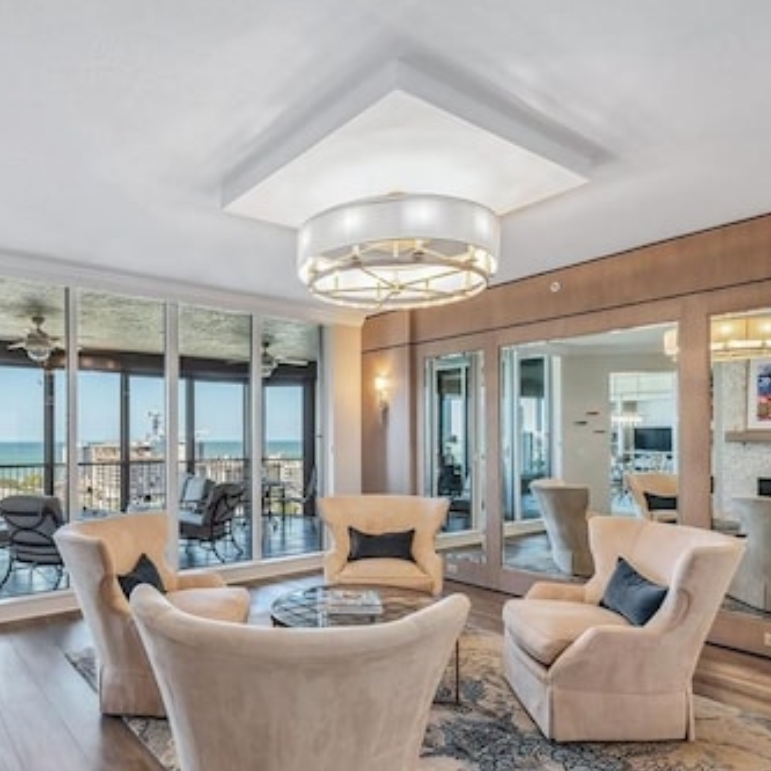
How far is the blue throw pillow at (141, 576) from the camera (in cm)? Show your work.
Opposite edges: (145, 554), (163, 594)
Physical size ≈ 24.6 cm
Size in the image = √((163 - 145)² + (594 - 554)²) = 44 px
Focal length ≈ 620 px
Distance from the camera = focal length × physical size / size in the image = 620 × 24.6 / 44 = 346.6 cm
